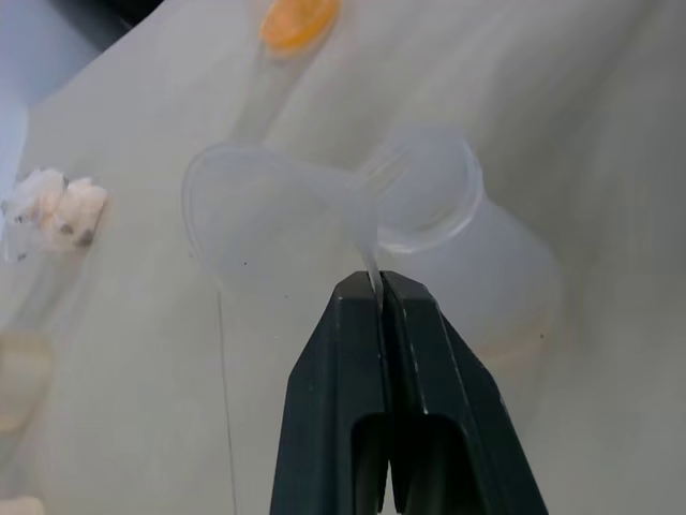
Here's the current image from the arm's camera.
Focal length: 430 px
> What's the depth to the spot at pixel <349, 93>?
33.9 centimetres
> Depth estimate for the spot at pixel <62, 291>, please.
47.1 centimetres
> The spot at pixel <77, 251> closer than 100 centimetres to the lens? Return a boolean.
true
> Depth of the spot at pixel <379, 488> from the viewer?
6.3 centimetres
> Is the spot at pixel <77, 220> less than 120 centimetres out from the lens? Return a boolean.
true
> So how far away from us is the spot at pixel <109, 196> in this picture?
48.1 centimetres
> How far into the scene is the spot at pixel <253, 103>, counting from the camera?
40.5 centimetres
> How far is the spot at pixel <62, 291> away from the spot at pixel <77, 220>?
8.1 centimetres
